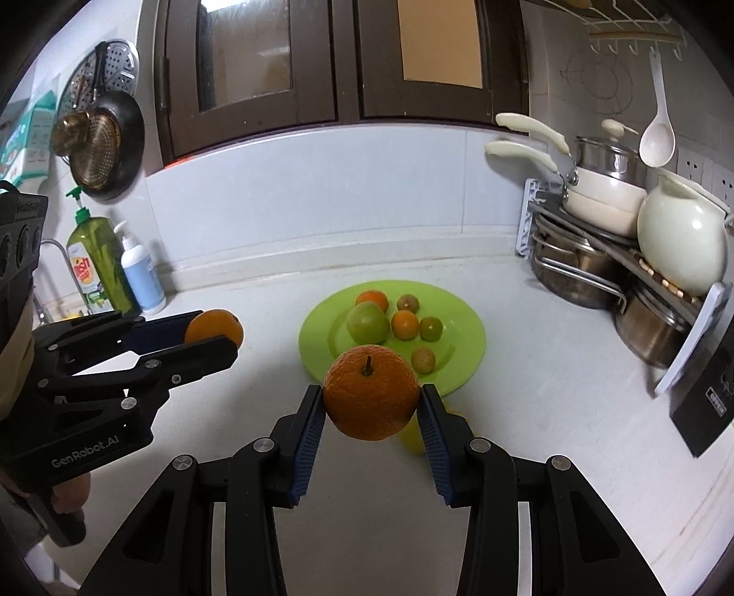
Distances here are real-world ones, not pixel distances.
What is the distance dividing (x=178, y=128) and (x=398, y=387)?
60.8cm

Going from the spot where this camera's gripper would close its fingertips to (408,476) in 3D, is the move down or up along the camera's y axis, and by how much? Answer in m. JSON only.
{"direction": "down", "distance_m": 0.098}

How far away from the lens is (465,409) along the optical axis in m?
0.256

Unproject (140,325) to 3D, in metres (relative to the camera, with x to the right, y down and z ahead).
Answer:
(-0.130, 0.006, 0.119)

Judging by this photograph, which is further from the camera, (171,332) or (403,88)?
(403,88)

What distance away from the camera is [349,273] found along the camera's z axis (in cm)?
49.2

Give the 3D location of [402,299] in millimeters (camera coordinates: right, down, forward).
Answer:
(40, -20, 368)

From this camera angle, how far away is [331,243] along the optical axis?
1.604ft

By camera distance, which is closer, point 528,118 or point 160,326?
point 160,326

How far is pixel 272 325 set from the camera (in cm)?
38.0

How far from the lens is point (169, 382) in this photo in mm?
98

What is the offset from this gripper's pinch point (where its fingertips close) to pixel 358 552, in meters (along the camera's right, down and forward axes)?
(-0.010, 0.139, 0.024)

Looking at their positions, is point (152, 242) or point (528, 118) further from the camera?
point (152, 242)

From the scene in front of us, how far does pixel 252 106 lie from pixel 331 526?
611 millimetres

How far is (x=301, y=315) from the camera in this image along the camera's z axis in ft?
1.300

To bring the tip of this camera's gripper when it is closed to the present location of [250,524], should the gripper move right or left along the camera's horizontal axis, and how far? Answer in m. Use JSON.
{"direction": "left", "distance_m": 0.028}

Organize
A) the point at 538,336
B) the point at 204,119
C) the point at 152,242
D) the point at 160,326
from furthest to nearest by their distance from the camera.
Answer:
1. the point at 152,242
2. the point at 204,119
3. the point at 538,336
4. the point at 160,326

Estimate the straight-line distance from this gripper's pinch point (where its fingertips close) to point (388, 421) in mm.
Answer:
28

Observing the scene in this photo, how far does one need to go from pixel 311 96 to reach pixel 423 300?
41.2 centimetres

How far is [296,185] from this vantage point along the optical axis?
16.73 inches

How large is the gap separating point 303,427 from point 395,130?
45.7 cm

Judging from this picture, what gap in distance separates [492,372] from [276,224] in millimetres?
412

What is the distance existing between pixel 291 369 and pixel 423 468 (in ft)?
0.598

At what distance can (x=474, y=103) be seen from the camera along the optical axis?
41.1 cm

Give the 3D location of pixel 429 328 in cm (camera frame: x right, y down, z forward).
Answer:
(6.7, 1.5, 32.3)

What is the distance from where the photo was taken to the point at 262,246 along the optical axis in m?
0.478

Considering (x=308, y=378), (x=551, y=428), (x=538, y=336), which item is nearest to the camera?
(x=551, y=428)
